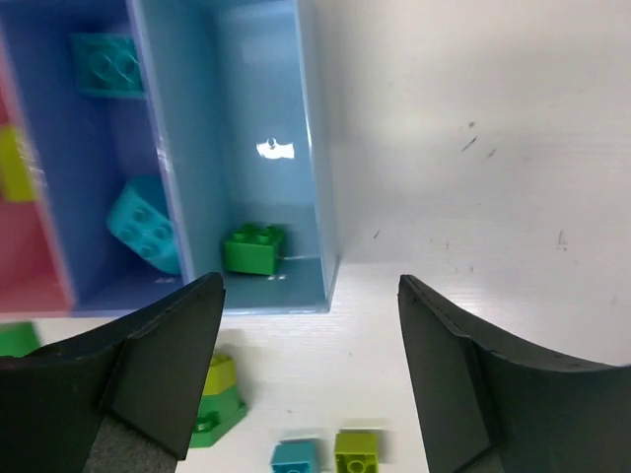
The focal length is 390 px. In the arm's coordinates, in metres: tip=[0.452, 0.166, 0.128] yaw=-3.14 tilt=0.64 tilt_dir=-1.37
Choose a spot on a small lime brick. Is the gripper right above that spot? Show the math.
Small lime brick: pixel (356, 447)
Going straight down, the gripper lands at: (330, 242)
Offset right in the picture: about 0.015 m
Offset up in the picture: about -0.169 m
Picture right, in the arm's axes = (cos(yaw), sin(yaw)) = (cos(-3.14), sin(-3.14)) = (-1.000, -0.002)
Picture up, in the arm's axes = (-sin(yaw), cos(yaw)) = (0.002, -1.000)
Move = offset right * picture right + offset up * picture up = 0.015 * (-1.000, -0.002) + (-0.169) * (0.002, -1.000) = (-0.015, 0.169) m
Goal = tip + move = (0.452, 0.166) + (-0.015, 0.169) = (0.437, 0.335) m
Length of the move = sqrt((-0.015)^2 + 0.169^2) = 0.170 m
Lined up (within 0.02 m)? 0.170 >= 0.02, so no
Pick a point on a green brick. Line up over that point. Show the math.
Green brick: pixel (252, 250)
Going straight down, the gripper lands at: (330, 242)
Offset right in the picture: about -0.051 m
Offset up in the picture: about -0.013 m
Picture right, in the arm's axes = (cos(yaw), sin(yaw)) = (cos(-3.14), sin(-3.14)) = (-1.000, -0.002)
Picture up, in the arm's axes = (-sin(yaw), cos(yaw)) = (0.002, -1.000)
Move = offset right * picture right + offset up * picture up = -0.051 * (-1.000, -0.002) + (-0.013) * (0.002, -1.000) = (0.051, 0.013) m
Goal = tip + move = (0.452, 0.166) + (0.051, 0.013) = (0.503, 0.179) m
Length of the move = sqrt(0.051^2 + 0.013^2) = 0.053 m
Lined up before moving (within 0.02 m)? 0.053 >= 0.02, so no
